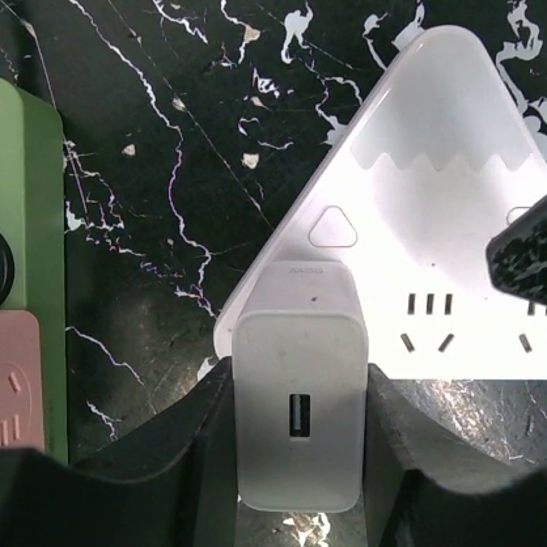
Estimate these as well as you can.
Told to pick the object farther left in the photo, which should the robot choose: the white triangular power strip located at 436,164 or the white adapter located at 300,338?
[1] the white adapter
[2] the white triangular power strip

1

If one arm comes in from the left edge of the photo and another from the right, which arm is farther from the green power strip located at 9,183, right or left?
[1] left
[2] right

2

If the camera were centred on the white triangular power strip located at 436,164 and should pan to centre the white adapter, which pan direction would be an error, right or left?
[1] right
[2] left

1

